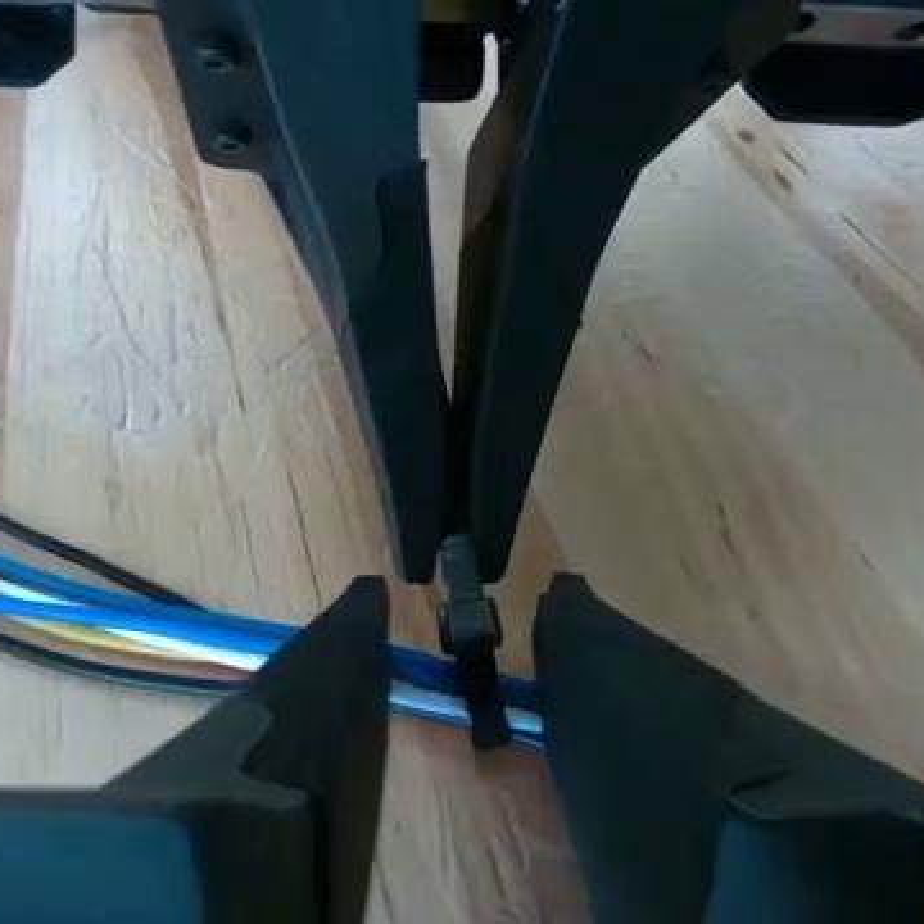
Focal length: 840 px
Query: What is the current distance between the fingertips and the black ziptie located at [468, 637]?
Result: About 0.6 centimeters
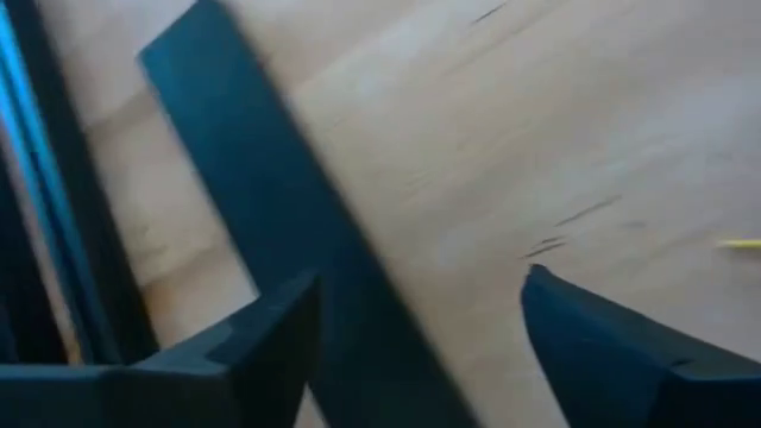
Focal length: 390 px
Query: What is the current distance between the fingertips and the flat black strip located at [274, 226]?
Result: About 8.2 centimeters
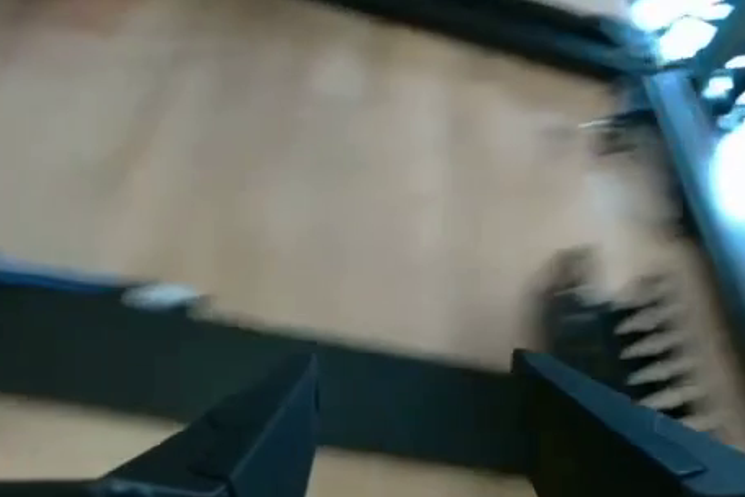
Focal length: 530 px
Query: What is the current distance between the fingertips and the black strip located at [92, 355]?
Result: About 17.5 centimeters
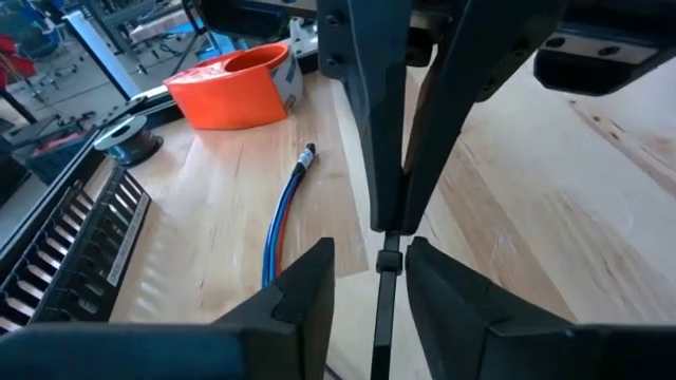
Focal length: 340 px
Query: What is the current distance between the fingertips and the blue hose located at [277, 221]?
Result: About 15.8 centimeters
